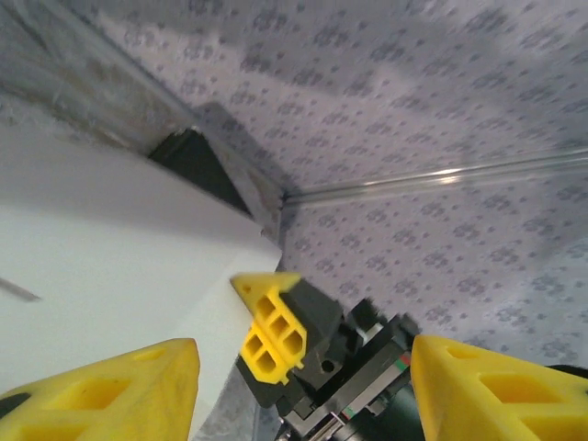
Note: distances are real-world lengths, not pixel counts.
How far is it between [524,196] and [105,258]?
79.4 cm

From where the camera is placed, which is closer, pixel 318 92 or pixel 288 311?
pixel 288 311

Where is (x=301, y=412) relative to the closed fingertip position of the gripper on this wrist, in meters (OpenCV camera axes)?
(0.000, 0.058, 0.082)

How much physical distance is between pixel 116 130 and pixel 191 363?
0.521 m

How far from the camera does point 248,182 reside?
806 millimetres

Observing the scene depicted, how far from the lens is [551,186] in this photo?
2.336 ft

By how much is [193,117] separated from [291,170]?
27.6 cm

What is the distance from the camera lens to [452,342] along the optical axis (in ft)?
0.272

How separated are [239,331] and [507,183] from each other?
0.753 m

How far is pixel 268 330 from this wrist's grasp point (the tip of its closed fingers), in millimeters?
100

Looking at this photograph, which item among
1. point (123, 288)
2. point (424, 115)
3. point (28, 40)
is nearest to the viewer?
point (123, 288)

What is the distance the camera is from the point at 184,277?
18.4 cm

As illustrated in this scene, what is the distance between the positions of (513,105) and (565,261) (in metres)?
0.305

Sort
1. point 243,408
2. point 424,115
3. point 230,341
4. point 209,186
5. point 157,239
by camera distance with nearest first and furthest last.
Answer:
1. point 230,341
2. point 157,239
3. point 209,186
4. point 424,115
5. point 243,408

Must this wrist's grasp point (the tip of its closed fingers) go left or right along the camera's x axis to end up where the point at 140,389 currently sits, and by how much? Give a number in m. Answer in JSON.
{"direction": "left", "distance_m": 0.030}

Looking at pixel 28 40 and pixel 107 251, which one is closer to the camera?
pixel 107 251

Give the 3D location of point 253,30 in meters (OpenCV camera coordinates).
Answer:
(-0.064, -0.269, 0.507)

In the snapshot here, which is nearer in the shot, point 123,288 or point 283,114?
point 123,288

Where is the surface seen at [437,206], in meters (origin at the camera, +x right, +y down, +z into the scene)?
(0.312, -0.033, 0.808)

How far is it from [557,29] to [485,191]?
361mm

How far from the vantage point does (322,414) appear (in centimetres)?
17.2

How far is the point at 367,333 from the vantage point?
25.2 centimetres

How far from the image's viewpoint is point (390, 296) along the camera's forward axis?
0.785 m

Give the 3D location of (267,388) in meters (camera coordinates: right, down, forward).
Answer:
(-0.016, 0.086, 0.185)

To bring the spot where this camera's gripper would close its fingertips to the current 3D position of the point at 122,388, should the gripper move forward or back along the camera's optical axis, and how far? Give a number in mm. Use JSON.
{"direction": "back", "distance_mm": 23}

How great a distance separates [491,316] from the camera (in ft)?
2.236

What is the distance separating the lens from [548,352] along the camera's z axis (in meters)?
0.621
